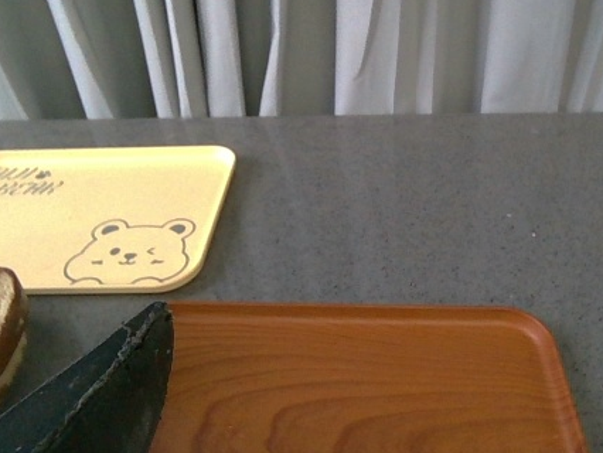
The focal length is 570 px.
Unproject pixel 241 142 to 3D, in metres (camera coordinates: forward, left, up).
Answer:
(0.667, 0.069, 0.099)

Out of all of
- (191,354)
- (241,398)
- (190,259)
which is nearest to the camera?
(241,398)

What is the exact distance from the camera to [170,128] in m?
0.710

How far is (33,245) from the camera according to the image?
1.754 feet

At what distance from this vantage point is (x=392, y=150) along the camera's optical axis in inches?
24.74

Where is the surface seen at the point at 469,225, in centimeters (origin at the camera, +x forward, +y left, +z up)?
(50.7, -15.4, 0.1)

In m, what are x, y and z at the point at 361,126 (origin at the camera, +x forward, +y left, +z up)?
(0.678, -0.074, 0.122)

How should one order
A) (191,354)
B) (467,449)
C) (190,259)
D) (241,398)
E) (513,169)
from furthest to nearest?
(513,169), (190,259), (191,354), (241,398), (467,449)

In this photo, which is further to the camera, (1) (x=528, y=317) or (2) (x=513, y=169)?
(2) (x=513, y=169)

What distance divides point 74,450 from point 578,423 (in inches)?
13.16

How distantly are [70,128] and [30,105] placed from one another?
8.3cm

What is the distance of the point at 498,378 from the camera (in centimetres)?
36.9

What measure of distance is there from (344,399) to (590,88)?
0.501m

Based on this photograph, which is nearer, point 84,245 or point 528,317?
point 528,317

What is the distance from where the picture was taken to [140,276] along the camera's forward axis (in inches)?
19.15

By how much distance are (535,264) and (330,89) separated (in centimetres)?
35.8

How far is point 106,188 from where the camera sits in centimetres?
60.2

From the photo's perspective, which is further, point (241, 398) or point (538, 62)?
point (538, 62)

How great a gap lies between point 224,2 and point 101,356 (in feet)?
1.994

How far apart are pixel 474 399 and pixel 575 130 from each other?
41.7cm

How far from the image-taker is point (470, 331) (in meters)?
0.404

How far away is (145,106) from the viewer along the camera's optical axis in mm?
755

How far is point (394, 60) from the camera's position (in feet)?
2.103
